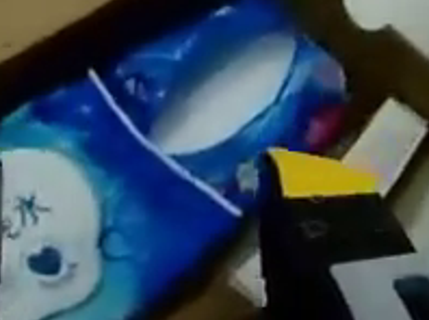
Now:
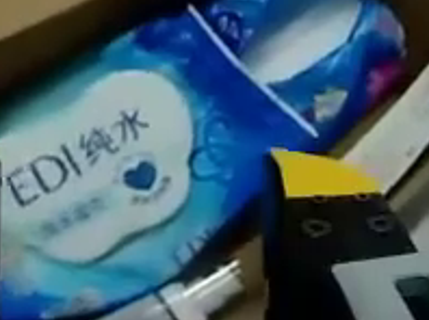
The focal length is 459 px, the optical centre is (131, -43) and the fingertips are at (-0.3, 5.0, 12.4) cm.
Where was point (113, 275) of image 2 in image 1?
out of view
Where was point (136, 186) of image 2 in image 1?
[42, 272]
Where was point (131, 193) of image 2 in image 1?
[37, 278]
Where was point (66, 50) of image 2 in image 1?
out of view
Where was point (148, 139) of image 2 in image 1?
[49, 223]
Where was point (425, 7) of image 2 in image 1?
[369, 50]
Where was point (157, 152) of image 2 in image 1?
[60, 237]
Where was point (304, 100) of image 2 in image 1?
[226, 170]
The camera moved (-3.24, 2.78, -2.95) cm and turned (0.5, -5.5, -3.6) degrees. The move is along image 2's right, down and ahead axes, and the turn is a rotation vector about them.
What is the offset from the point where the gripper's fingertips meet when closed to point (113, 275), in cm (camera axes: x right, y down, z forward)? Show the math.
Match in image 1: out of view, so can't triangulate
Depth ≈ 17.3 cm
Right of the camera ≈ -0.8 cm
Down from the camera ≈ 14.6 cm
From the fingertips = (right, down, depth) - fingertips = (-0.8, 14.6, 17.3) - (-0.3, 5.0, 12.4) = (-0.5, 9.6, 4.9) cm
Between the fingers? no
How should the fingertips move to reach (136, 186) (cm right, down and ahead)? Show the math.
Match in image 1: (42, 272)
Lens distortion: too large to triangulate
Depth ≈ 19.1 cm
Right of the camera ≈ 0.2 cm
Down from the camera ≈ 10.5 cm
From the fingertips = (right, down, depth) - fingertips = (0.2, 10.5, 19.1) - (-0.3, 5.0, 12.4) = (0.5, 5.5, 6.7) cm
Between the fingers? no
